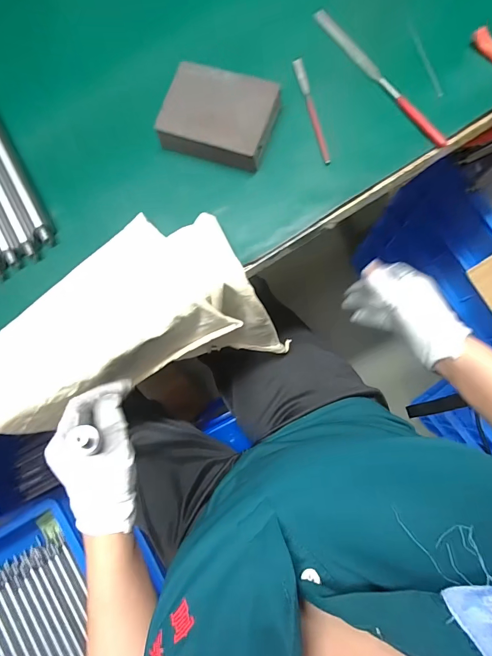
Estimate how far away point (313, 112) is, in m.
0.316
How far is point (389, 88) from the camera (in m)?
0.304
